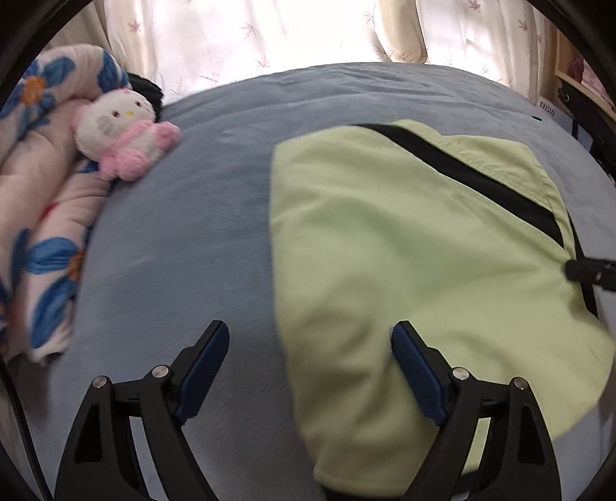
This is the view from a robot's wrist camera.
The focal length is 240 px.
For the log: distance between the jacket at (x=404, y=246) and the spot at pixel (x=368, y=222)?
2.3 centimetres
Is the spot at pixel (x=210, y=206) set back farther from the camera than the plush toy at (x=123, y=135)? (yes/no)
No
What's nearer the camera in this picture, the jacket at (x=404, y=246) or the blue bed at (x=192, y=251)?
The jacket
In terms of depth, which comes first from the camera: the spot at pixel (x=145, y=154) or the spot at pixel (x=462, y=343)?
The spot at pixel (x=462, y=343)
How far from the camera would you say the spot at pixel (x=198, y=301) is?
17.1 centimetres
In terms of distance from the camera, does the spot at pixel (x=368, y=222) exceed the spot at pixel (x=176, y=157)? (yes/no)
No
